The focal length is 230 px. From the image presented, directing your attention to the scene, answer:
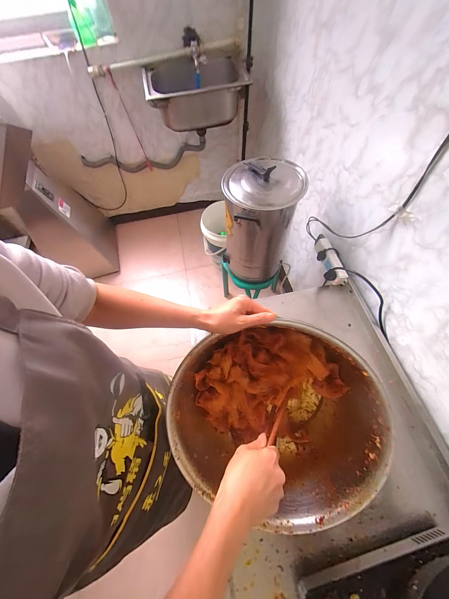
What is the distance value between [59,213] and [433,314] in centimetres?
174.0

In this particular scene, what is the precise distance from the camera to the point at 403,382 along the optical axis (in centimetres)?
62.5

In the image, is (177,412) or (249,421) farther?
(249,421)

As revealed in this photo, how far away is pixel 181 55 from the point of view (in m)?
1.03

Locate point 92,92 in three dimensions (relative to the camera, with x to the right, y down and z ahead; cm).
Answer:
(-69.6, -109.3, 119.2)

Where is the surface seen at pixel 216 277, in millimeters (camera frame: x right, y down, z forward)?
(-61, -159, 1647)

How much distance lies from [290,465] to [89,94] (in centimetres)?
183.9

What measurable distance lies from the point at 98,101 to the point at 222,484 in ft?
5.72

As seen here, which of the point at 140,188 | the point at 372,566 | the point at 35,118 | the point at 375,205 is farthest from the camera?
the point at 140,188

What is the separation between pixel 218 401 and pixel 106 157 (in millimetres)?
1643

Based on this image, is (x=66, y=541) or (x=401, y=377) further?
(x=401, y=377)

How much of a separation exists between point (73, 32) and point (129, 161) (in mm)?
550

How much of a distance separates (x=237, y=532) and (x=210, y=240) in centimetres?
125.3

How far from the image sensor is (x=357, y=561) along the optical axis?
439 millimetres

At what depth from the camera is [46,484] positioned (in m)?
0.16

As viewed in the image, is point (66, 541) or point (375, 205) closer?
point (66, 541)

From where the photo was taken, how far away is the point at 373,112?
0.58 m

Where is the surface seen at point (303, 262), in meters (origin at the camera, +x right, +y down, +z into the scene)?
(0.412, -0.196, 1.181)

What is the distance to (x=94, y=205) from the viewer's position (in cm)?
165.6

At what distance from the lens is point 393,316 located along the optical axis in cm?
64.5

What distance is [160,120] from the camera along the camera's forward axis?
1.32 m

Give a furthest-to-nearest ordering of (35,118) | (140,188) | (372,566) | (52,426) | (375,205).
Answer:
(140,188) > (35,118) > (375,205) > (372,566) > (52,426)

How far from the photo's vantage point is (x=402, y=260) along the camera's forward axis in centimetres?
57.8
